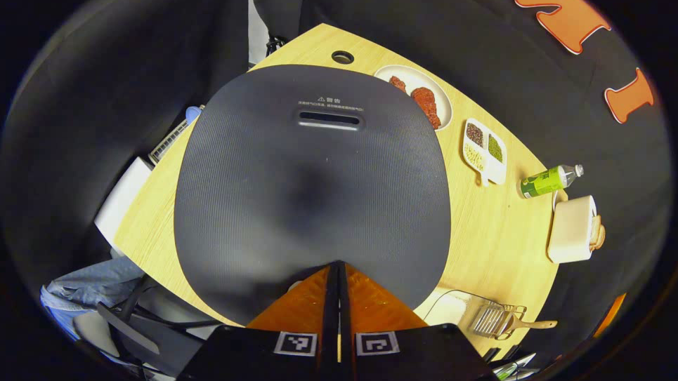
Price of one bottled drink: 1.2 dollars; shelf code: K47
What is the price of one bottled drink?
One bottled drink costs 1.2 dollars.
how much further back is the spot at pixel (x=496, y=104) compared to the spot at pixel (x=279, y=335)
Reply in plain English.
By about 0.454 m.
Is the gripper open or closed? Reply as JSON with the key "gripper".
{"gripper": "closed"}
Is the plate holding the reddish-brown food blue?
No, it's white.
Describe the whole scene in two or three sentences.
A light wooden table is largely covered by a big dark grey panel with rounded corners and a slot near one edge. Around it are a white plate of reddish-brown food, a white divided dish, a green-labelled bottle, a cream container and a wooden-handled utensil. Dark fabric surrounds the table, and a gripper with orange fingers reaches in from the bottom.
Judging by depth only, is the spot seen at (x=310, y=184) nearer to the viewer than the spot seen at (x=491, y=318)? Return a boolean.
True
Which one is deeper in the image, the spot at pixel (x=296, y=254) or the spot at pixel (x=334, y=104)? Reply in plain English.
The spot at pixel (x=334, y=104) lies farther out.
